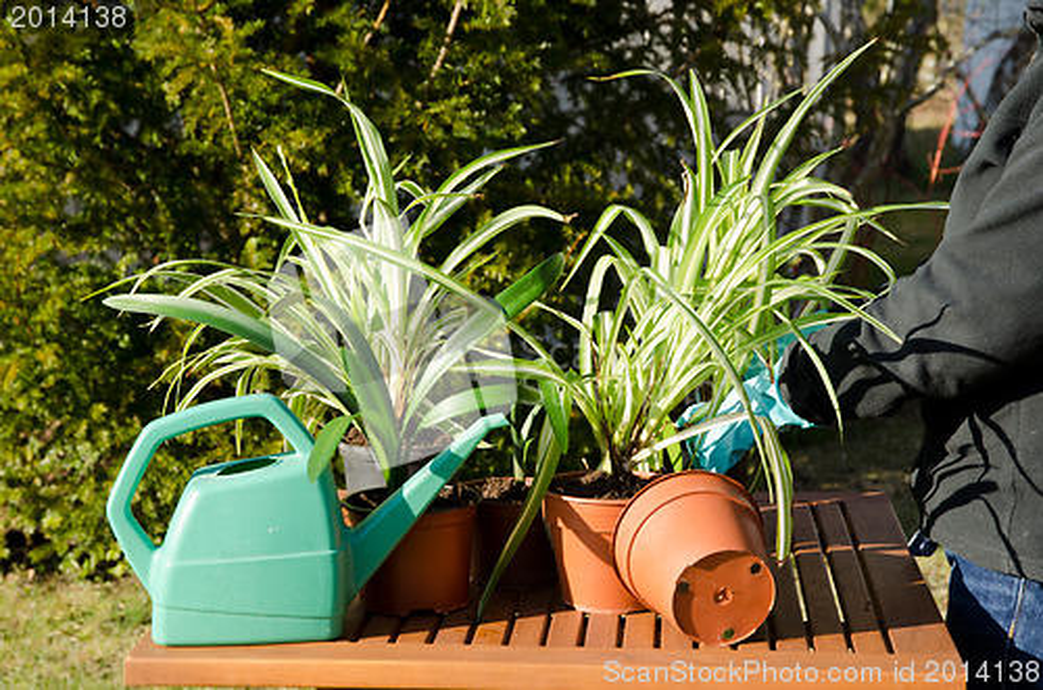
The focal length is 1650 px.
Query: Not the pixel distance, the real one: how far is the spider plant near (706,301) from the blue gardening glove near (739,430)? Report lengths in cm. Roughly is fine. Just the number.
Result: 18
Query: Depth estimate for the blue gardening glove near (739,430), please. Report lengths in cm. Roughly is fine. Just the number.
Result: 163
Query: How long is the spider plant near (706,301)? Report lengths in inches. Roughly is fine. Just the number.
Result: 23
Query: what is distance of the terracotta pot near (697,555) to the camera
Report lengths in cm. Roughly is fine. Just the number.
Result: 139
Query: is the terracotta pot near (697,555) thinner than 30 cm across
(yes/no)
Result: Yes
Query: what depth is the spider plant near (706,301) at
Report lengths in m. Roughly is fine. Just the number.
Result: 1.52
